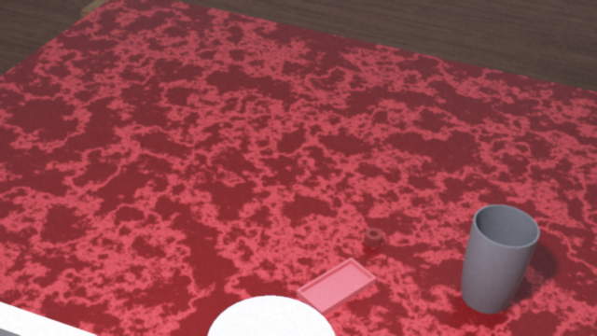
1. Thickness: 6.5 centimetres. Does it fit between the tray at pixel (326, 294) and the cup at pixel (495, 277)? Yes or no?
Yes.
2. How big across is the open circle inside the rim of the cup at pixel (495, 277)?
7.8 centimetres.
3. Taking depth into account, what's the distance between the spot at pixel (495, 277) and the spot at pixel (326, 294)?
22.1 centimetres.
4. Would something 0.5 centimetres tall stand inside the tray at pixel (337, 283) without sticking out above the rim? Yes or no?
Yes.
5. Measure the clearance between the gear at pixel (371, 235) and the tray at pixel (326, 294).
4.4 centimetres.
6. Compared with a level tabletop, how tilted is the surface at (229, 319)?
28 deg.
